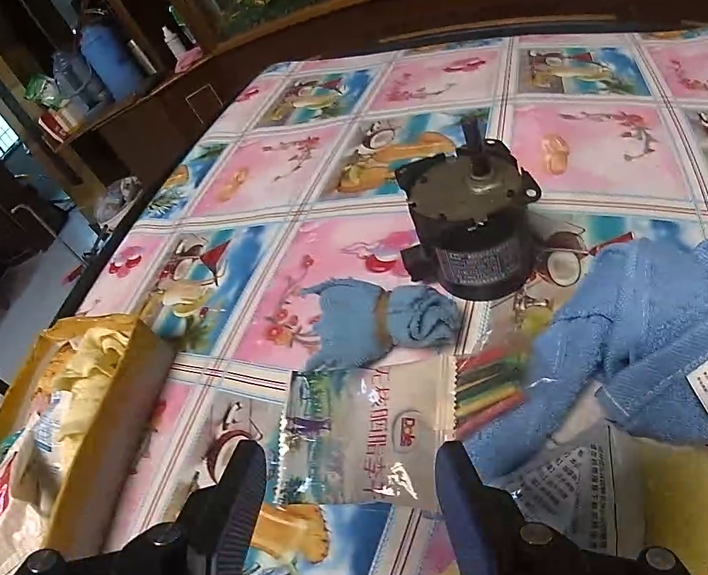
Query: How much farther from the viewer is the small rolled blue cloth at (384, 319) than the large blue towel at (660, 347)?
Result: 2.9 inches
Query: What depth does the camera see the black metal motor at (472, 226) at?
Result: 7.4 inches
Query: How much distance lies between the large blue towel at (660, 347) and the printed leaflet at (568, 481), point to point?
Result: 2.5 inches
Query: Find the depth of the printed leaflet at (568, 481).
Result: 4.9 inches
Query: Less than 30 inches between the lens and the surface at (321, 48)? (yes/no)
Result: no
Query: Which is closer: the surface at (541, 68), the surface at (357, 302)?
Result: the surface at (357, 302)
Query: What's the camera depth reading for the surface at (275, 219)?
Result: 14.1 inches
Query: Figure out whether the surface at (160, 93) or the surface at (350, 118) is nearer the camera.
Result: the surface at (350, 118)
